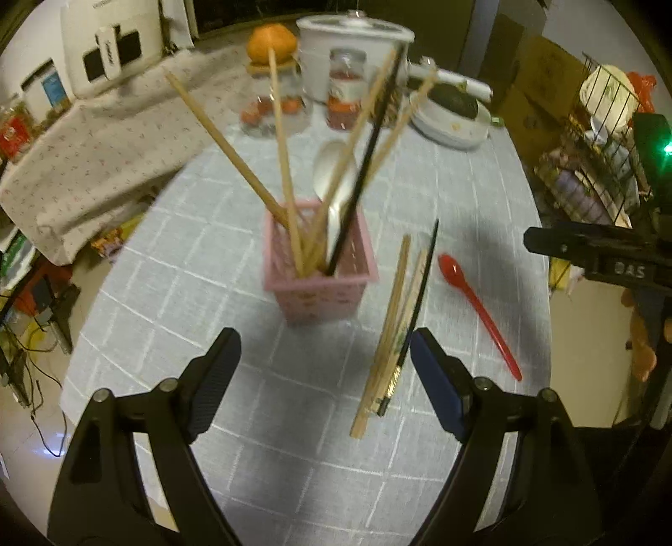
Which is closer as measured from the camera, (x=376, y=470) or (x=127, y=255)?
(x=376, y=470)

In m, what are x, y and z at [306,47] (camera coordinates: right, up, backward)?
(-0.033, 0.408, -0.357)

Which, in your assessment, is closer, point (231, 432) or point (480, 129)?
point (231, 432)

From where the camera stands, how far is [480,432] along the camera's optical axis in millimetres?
51

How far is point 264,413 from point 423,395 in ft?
0.51

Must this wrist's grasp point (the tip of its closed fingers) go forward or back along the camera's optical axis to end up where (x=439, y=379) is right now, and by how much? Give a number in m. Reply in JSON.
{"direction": "back", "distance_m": 0.049}

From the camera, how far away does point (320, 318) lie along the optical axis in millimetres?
244

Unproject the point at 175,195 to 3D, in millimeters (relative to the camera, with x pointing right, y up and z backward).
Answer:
(-223, 104, -332)

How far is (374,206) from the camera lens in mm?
330

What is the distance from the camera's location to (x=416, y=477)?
0.18 m

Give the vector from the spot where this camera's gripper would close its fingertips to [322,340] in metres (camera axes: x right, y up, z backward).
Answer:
(-0.002, -0.040, -0.116)

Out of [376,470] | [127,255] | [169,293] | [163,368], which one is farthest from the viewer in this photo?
[127,255]

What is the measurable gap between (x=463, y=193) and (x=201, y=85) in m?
0.59

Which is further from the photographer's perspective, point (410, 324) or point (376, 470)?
point (410, 324)

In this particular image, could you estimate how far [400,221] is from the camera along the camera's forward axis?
1.051ft

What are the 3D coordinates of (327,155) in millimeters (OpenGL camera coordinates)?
(2, 77, -171)

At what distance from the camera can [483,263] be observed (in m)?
0.30

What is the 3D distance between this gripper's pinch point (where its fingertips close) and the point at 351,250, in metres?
0.10

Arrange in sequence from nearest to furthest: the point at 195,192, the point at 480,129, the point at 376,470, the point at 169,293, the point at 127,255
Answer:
the point at 376,470 < the point at 169,293 < the point at 127,255 < the point at 195,192 < the point at 480,129

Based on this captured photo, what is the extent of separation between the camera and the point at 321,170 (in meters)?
0.18

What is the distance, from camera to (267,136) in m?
0.40

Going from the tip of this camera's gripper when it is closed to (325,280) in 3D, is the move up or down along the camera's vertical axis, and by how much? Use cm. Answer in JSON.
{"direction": "up", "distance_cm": 2.4}

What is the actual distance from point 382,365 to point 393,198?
219 mm

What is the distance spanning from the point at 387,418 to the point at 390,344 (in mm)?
76

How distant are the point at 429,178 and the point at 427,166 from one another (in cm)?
3.2

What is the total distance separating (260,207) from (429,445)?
13.37 inches

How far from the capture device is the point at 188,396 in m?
0.07
